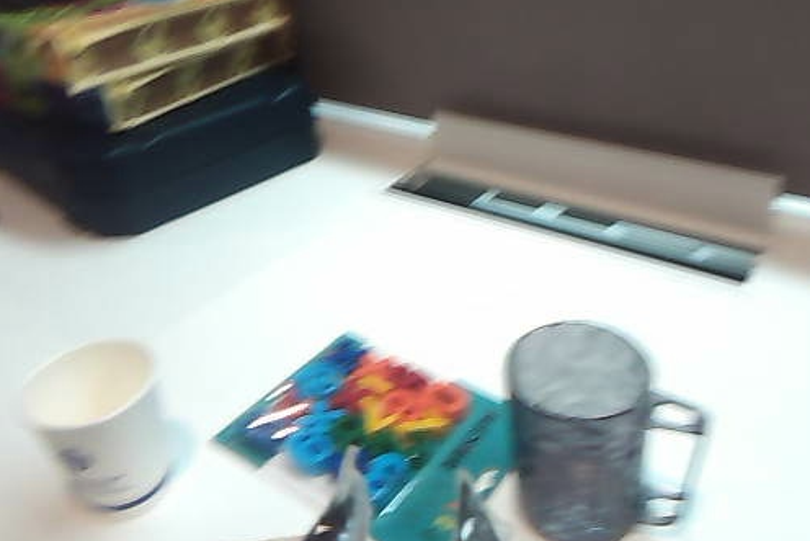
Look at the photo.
What would the paper cup measure tip to tip? Use a full sentence.
Physically, the paper cup is about 9.4 cm in length.
I need the width of the mug at (585, 402). Use a full sentence.
The true width of the mug at (585, 402) is 9.5 cm.
closer one? the paper cup / the mug at (585, 402)
Use a full sentence.
Comparing the paper cup with the mug at (585, 402), the nearer to the camera is the mug.
need distance the mug at (585, 402) to the paper cup at (92, 402)
Use a full sentence.
In the real scene, the mug at (585, 402) and the paper cup at (92, 402) are separated by 29.7 cm, point to point.
